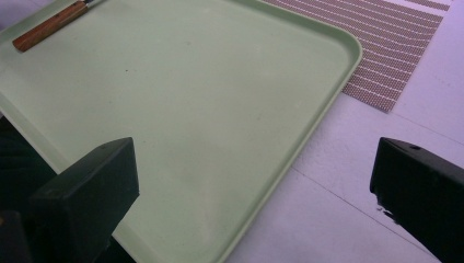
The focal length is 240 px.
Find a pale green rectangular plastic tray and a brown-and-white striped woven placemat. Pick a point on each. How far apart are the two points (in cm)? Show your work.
Pale green rectangular plastic tray: pixel (210, 78), depth: about 23.7 cm
Brown-and-white striped woven placemat: pixel (393, 24), depth: about 25.4 cm
Difference in the image plane: about 20.4 cm
Depth difference = 25.4 - 23.7 = 1.7 cm
Straight-line distance = sqrt(difference in the image plane^2 + depth difference^2) = sqrt(20.4^2 + 1.7^2) = 20.5 cm
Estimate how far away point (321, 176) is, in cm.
18.0
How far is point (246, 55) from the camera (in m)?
0.247
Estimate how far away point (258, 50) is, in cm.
24.9
